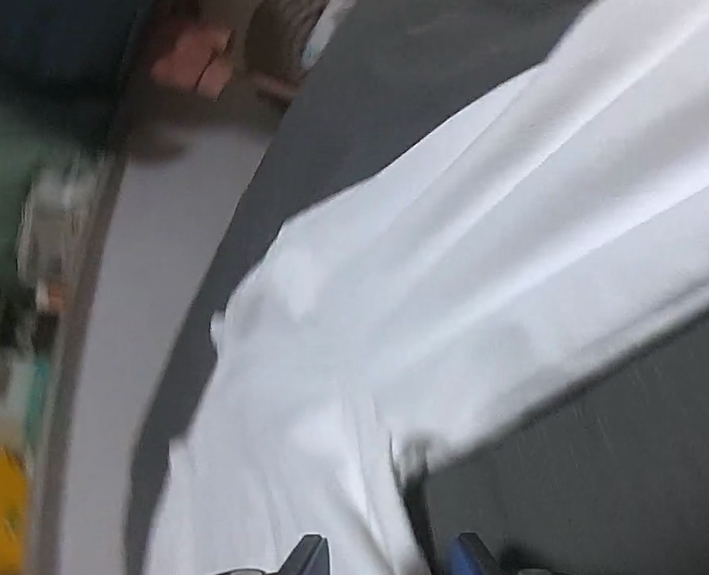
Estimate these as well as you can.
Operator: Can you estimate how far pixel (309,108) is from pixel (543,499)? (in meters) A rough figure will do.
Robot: Around 0.36 m.
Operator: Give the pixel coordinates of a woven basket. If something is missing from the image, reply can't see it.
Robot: (301,22)
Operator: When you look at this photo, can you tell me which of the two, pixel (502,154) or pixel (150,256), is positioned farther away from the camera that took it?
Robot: Looks like pixel (150,256).
